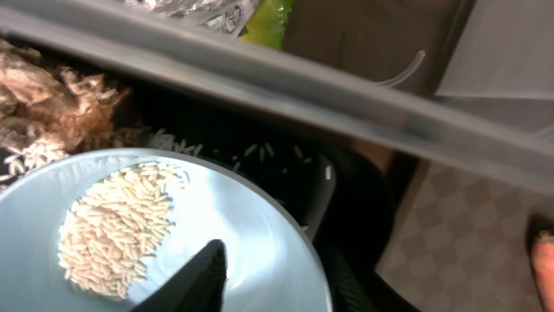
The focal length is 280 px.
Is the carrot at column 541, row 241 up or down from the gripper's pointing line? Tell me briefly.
It's down in the gripper's frame.
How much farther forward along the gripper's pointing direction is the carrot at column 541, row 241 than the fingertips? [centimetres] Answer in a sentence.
The fingertips would draw level with the carrot at column 541, row 241 after a forward move of 3.1 cm.
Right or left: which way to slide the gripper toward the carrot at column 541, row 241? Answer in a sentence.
Aligning the TCP with the carrot at column 541, row 241 requires a shift to the right.
